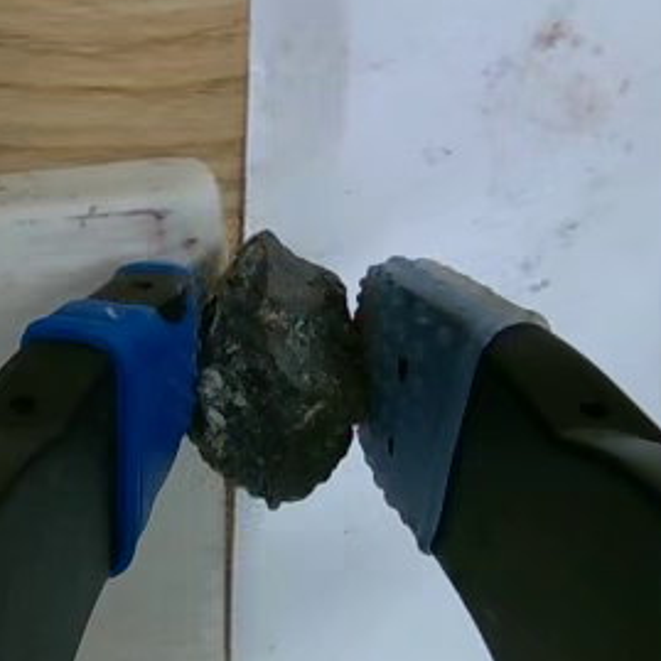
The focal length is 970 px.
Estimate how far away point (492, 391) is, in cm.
10.7
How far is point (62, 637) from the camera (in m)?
0.106
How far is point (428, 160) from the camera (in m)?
0.129
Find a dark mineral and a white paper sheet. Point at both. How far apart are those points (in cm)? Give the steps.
Dark mineral: at (281, 394), depth ≈ 12.9 cm
White paper sheet: at (647, 111), depth ≈ 13.4 cm
Offset across the image ≈ 6.5 cm
Depth offset = 13.4 − 12.9 = 0.5 cm
Distance = √(offset across the image² + depth offset²) = √(6.5² + 0.5²) = 6.5 cm
